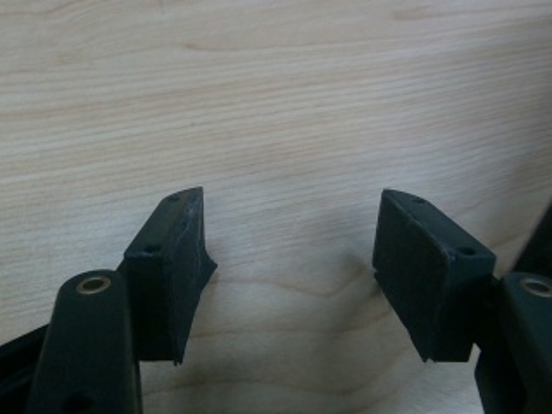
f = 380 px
depth at pixel <244, 394>:
9 centimeters
depth at pixel <83, 73>:
14 centimeters
depth at pixel <130, 137>:
13 centimeters
depth at pixel <285, 332>:
10 centimeters
depth at pixel <164, 97>:
14 centimeters
depth at pixel <514, 100>:
15 centimeters
depth of pixel <413, 92>:
15 centimeters
